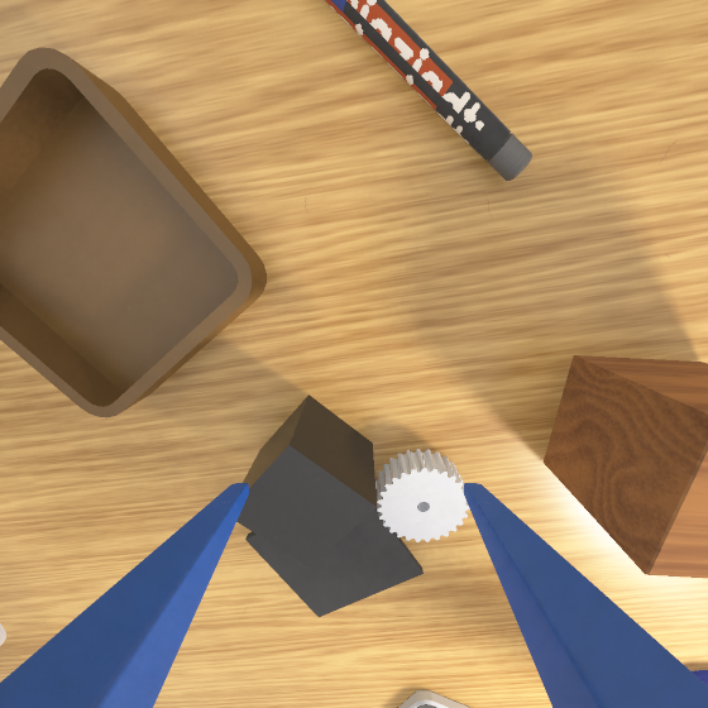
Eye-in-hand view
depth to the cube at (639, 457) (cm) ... 11.0
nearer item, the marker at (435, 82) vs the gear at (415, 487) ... marker
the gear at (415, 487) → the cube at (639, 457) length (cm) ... 9.1
